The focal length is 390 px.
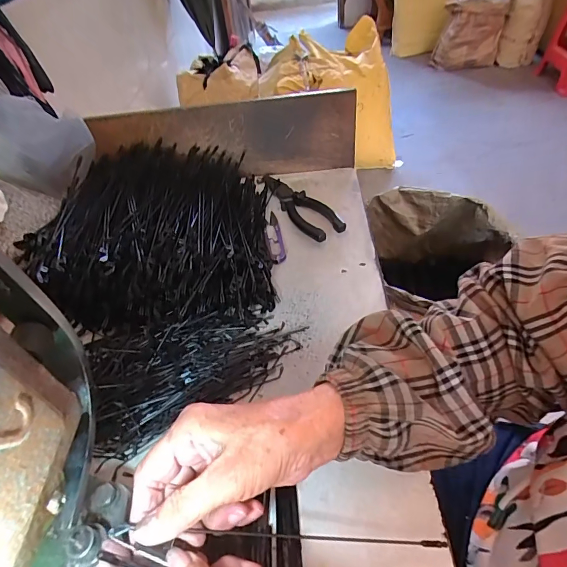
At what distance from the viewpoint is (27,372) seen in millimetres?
164

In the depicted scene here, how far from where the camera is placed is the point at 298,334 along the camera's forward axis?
391mm

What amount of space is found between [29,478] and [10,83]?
0.701 m

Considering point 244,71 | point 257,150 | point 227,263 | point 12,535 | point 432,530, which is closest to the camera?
point 12,535

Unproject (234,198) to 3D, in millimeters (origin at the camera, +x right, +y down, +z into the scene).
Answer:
(-64, -111, 510)

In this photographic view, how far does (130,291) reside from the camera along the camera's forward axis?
1.285 ft

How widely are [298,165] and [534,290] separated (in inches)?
16.13

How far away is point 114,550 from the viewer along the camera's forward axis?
0.728 ft

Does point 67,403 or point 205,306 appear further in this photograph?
point 205,306

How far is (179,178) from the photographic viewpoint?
1.711 ft

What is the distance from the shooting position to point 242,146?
1.913 ft

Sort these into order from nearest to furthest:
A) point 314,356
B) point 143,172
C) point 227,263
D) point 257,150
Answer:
point 314,356, point 227,263, point 143,172, point 257,150

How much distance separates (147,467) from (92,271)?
225 millimetres

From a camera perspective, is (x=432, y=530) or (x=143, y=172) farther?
(x=143, y=172)

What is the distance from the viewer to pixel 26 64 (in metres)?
0.690

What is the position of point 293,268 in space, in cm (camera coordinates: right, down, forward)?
(1.2, -1.8, 46.4)

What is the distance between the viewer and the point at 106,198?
48.0cm

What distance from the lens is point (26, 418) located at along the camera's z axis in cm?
15.3

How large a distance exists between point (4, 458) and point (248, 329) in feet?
0.862

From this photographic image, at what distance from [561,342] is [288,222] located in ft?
1.095

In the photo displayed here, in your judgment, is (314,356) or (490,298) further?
(314,356)

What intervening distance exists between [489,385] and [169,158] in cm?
48.3

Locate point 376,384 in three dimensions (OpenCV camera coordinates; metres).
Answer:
(0.060, 0.065, 0.252)
